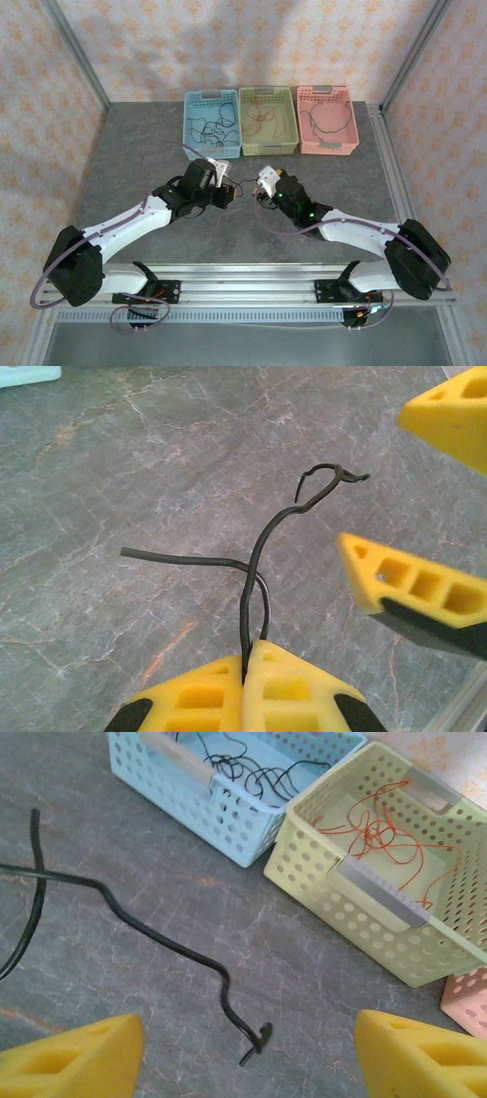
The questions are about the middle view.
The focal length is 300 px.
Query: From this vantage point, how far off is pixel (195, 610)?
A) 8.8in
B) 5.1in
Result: A)
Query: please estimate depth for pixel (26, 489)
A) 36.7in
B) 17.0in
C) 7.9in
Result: C)
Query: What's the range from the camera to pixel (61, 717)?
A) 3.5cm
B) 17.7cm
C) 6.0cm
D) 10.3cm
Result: B)
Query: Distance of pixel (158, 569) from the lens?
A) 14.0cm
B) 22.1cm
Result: B)
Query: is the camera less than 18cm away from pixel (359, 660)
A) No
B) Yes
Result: A)
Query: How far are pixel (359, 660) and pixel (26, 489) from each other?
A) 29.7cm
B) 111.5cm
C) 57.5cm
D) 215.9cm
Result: A)
